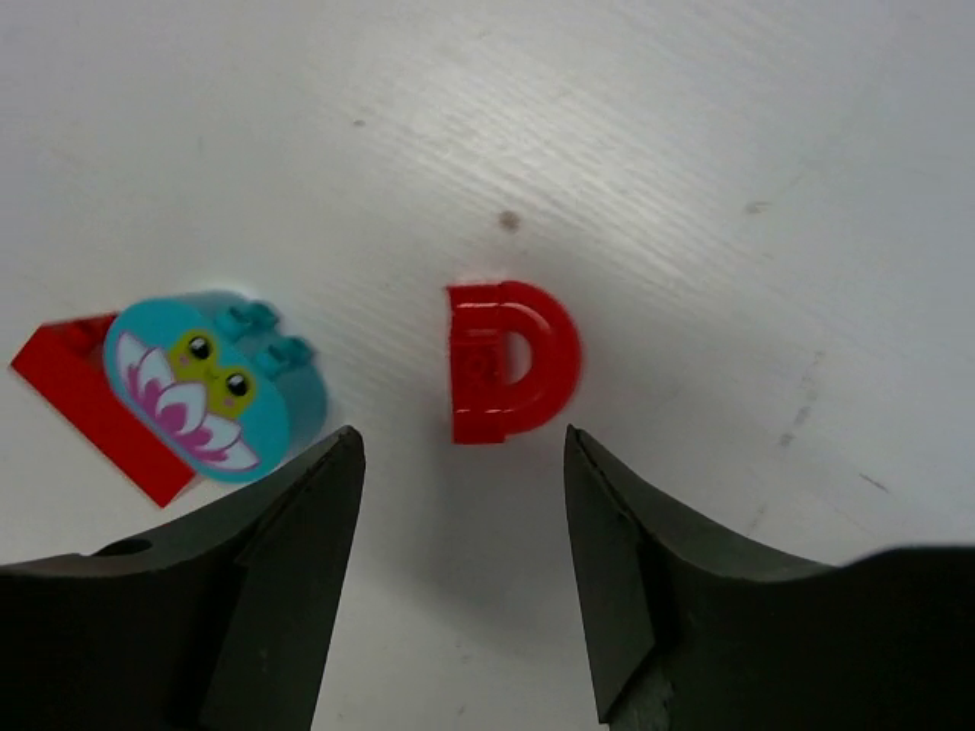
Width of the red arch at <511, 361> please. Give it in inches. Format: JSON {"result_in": 1.6}
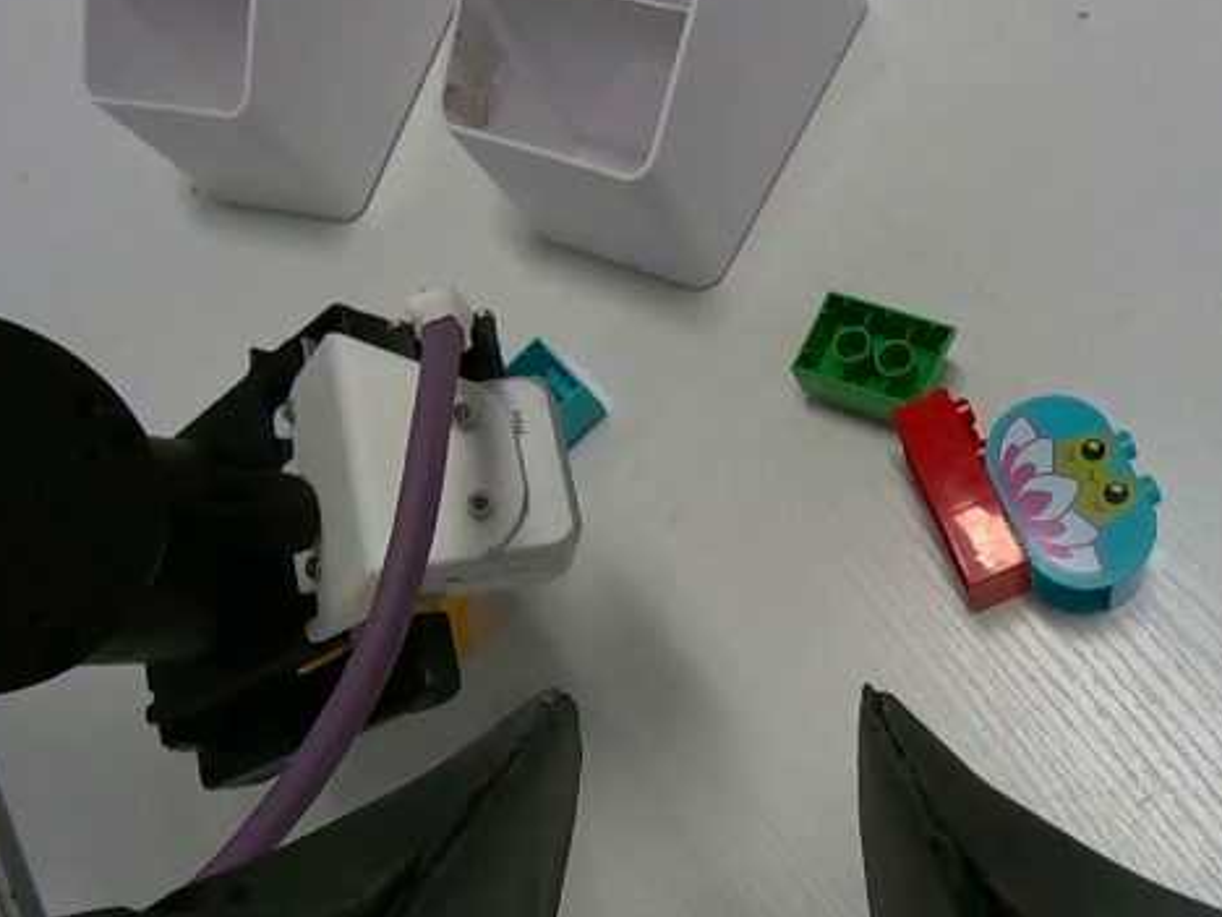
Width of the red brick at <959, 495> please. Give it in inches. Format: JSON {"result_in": 0.8}
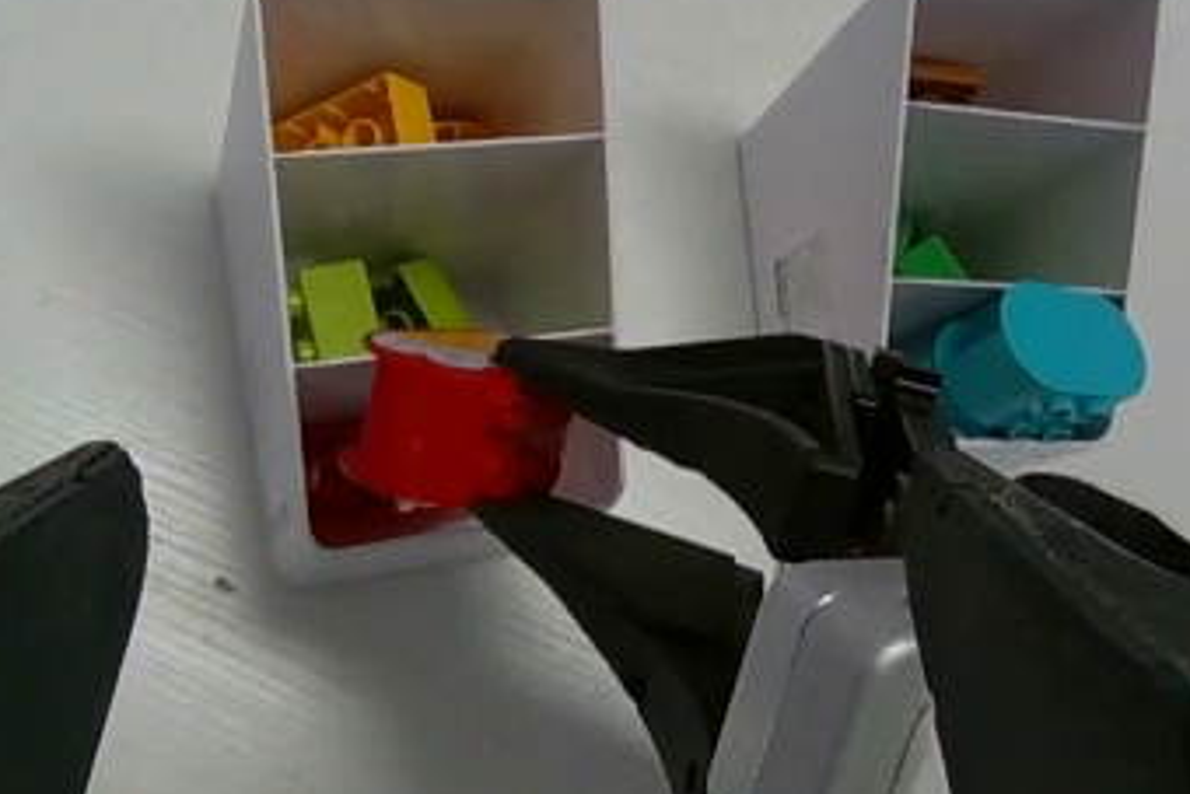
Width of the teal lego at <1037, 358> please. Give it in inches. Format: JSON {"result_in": 2.0}
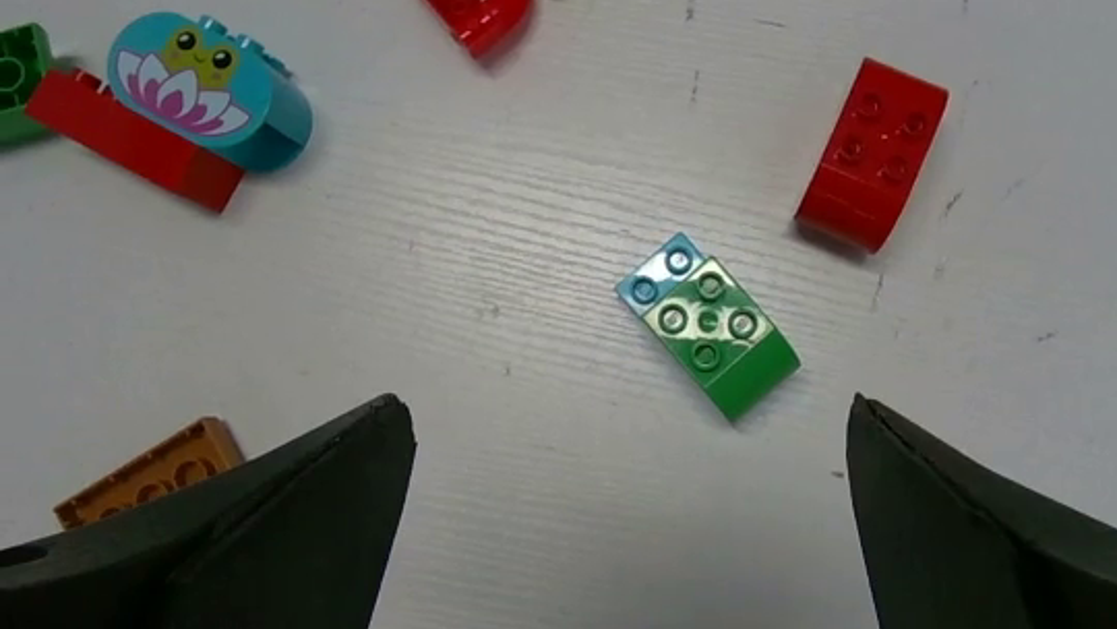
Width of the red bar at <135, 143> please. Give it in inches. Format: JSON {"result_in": 0.8}
